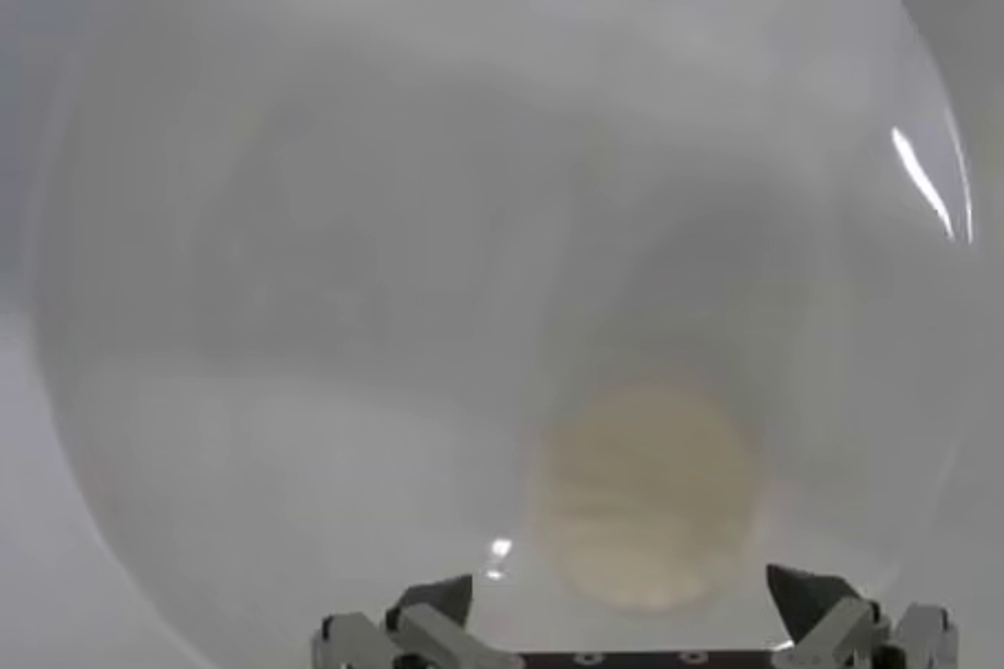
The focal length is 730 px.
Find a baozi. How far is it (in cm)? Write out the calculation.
Location: (641, 495)
Edge pixels: (633, 607), (660, 385)
Span in the image = √((660 − 633)² + (607 − 385)²) = 224 px
Physical span ≈ 8.4 cm
Distance from the camera = focal length × physical span / span in the image = 730 × 8.4 / 224 = 27.4 cm
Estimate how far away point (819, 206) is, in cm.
26.8
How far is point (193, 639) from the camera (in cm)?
23.8
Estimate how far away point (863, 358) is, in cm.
28.2
